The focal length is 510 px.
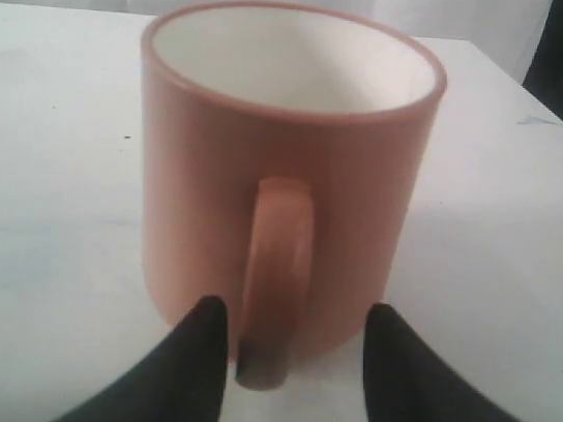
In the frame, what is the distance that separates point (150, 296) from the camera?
0.180 metres

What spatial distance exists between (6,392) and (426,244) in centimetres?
16.2

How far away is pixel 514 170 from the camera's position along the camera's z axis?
0.929ft

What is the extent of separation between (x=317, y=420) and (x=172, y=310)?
56 millimetres

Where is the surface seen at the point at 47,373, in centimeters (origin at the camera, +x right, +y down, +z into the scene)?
(-6.8, 4.7, 15.3)

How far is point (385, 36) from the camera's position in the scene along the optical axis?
0.161m

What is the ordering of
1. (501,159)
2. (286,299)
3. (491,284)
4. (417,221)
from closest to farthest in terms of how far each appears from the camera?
1. (286,299)
2. (491,284)
3. (417,221)
4. (501,159)

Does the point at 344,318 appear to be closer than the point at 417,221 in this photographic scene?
Yes

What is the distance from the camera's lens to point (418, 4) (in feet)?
1.708

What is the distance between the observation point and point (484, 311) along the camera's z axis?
192mm

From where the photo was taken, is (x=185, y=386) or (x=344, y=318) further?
(x=344, y=318)

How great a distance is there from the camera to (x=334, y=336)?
0.524 feet

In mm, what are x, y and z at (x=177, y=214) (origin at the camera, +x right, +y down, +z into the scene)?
(-27, 1, 135)

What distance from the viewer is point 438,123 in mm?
318

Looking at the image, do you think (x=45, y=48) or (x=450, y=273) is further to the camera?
(x=45, y=48)

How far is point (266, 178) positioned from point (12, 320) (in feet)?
0.352

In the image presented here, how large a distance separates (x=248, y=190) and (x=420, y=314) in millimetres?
103

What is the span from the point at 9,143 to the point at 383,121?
0.665 feet

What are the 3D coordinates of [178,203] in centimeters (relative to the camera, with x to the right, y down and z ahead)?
(-2.6, -0.2, 13.2)

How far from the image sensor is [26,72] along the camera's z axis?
0.308 metres

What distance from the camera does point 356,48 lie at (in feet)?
0.549

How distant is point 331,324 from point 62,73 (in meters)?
0.246

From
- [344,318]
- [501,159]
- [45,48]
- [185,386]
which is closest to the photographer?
[185,386]
